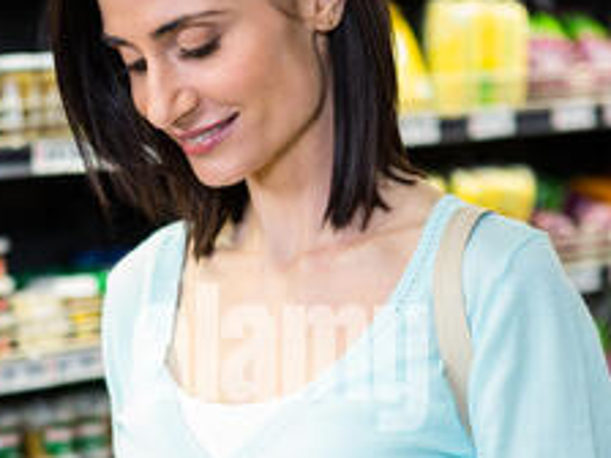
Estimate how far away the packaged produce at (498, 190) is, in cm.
381.8
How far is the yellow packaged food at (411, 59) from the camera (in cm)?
349.4
